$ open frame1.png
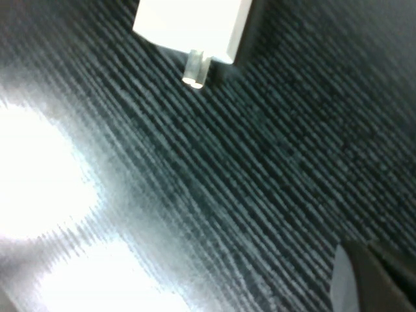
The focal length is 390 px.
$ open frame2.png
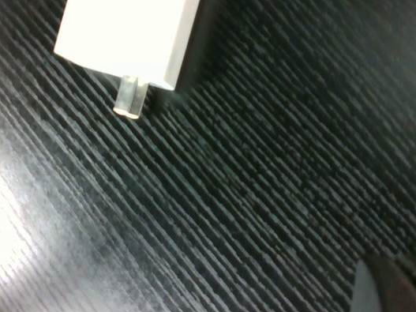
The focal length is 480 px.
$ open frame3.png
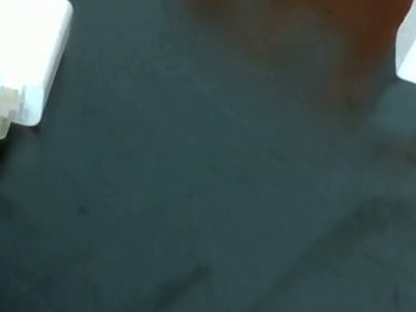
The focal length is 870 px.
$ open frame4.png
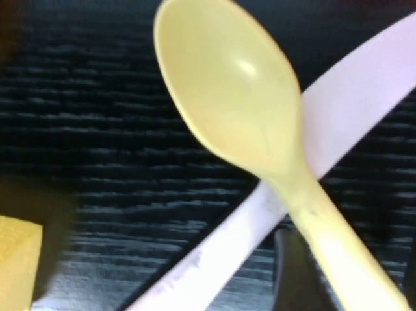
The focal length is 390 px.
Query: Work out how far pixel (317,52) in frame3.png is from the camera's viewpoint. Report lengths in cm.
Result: 41.7 cm
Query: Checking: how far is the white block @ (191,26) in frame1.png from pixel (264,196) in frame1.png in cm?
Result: 8.4 cm
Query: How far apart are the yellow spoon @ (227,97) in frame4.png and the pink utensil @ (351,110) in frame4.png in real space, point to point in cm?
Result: 4.5 cm
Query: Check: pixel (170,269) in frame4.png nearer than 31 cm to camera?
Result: yes
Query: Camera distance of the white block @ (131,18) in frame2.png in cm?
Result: 18.2 cm
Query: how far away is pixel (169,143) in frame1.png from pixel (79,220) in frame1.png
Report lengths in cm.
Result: 6.4 cm
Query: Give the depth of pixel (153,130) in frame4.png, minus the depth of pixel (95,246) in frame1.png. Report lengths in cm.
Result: -6.9 cm
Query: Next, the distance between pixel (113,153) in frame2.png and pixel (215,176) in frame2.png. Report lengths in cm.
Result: 4.4 cm
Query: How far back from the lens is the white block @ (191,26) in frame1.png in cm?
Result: 17.5 cm
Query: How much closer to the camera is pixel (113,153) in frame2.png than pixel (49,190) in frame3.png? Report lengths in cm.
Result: 12.8 cm
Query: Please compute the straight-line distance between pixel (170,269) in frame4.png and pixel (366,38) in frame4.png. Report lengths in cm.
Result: 10.7 cm
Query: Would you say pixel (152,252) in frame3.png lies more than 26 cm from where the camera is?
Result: yes
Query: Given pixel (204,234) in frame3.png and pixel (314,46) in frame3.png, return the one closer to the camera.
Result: pixel (204,234) in frame3.png
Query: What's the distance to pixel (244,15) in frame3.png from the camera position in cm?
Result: 42.0 cm
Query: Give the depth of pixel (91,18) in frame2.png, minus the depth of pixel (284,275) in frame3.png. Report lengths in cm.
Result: -14.8 cm
